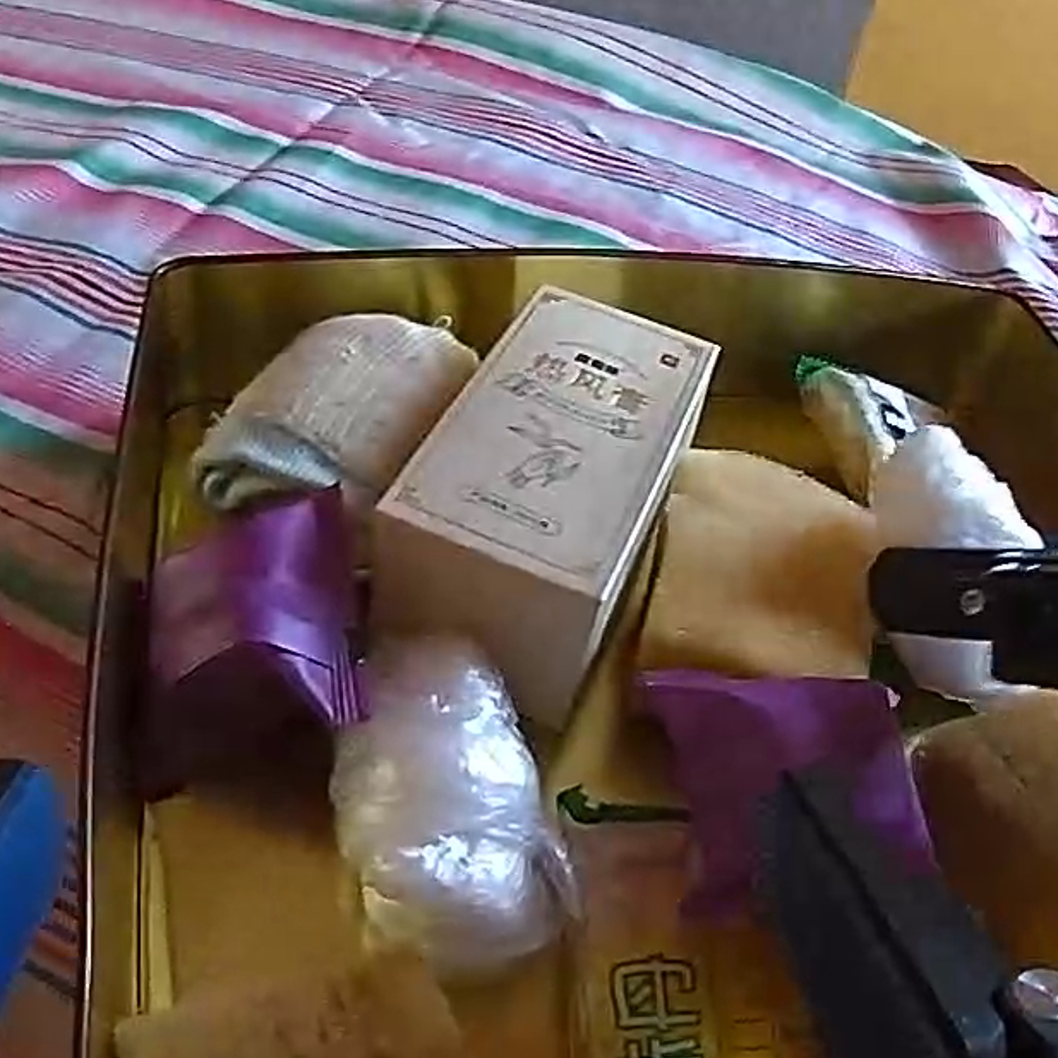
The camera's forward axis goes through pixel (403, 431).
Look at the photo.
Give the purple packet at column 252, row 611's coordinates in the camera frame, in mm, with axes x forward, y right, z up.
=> (203, -29, -26)
